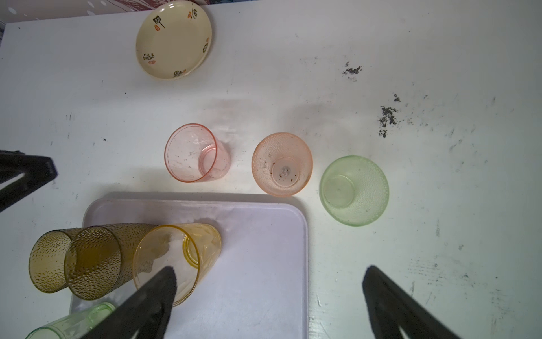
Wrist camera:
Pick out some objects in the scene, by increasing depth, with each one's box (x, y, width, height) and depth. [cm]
- green glass cup: [26, 302, 89, 37]; 25.4 cm
- brown textured glass cup: [64, 223, 92, 77]; 25.7 cm
- brown textured glass cup: [29, 228, 53, 65]; 26.4 cm
- light purple tray: [70, 198, 238, 141]; 28.4 cm
- yellow glass cup: [132, 223, 90, 83]; 30.3 cm
- beige plate: [136, 1, 76, 79]; 36.6 cm

